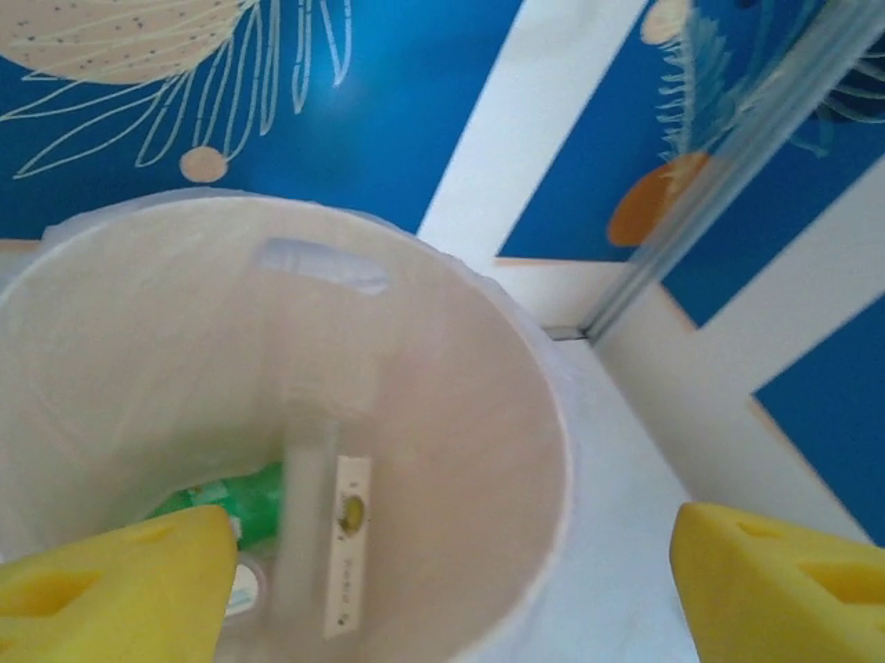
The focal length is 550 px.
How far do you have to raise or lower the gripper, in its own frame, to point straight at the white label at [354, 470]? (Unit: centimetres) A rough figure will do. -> Down: 20 cm
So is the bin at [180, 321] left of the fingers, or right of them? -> Left
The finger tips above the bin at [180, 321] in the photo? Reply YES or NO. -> NO
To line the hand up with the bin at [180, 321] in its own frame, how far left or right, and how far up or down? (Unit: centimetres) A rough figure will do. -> Left: 17 cm and down: 7 cm
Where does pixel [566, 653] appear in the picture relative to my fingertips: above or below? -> Below
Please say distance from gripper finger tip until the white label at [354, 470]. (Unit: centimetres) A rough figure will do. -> 33 cm
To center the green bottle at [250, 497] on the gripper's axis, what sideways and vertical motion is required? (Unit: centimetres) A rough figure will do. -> Left: 16 cm and down: 24 cm
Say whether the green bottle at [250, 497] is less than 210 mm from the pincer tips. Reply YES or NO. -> NO
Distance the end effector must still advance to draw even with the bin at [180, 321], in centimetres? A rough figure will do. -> 24 cm
